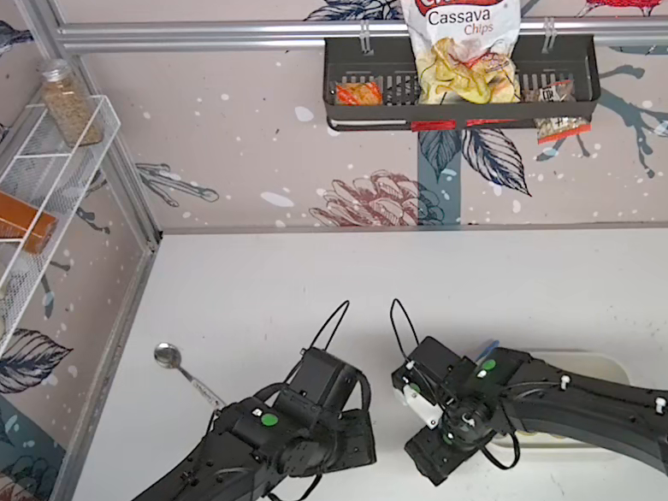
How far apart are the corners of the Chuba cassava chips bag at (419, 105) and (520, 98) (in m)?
0.145
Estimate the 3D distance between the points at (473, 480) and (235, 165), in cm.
70.5
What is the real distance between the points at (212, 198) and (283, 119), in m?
0.243
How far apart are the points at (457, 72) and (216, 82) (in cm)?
42.4
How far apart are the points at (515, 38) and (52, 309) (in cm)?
80.8
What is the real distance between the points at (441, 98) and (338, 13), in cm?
23.0
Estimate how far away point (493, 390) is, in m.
0.629
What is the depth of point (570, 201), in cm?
122.9
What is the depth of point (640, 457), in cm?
53.1
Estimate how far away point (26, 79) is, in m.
0.875
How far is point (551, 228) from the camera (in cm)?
125.0
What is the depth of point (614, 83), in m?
1.050
